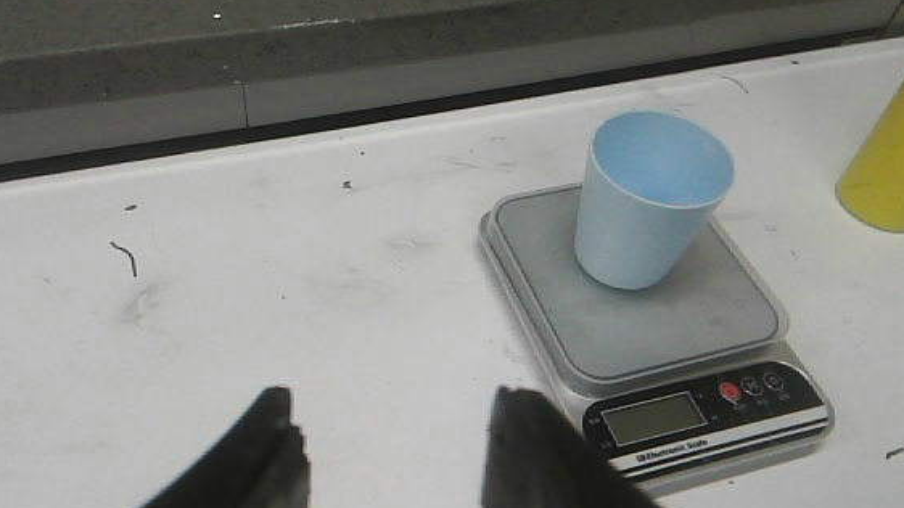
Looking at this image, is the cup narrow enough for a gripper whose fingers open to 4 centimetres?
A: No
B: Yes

A

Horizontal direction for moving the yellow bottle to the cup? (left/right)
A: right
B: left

B

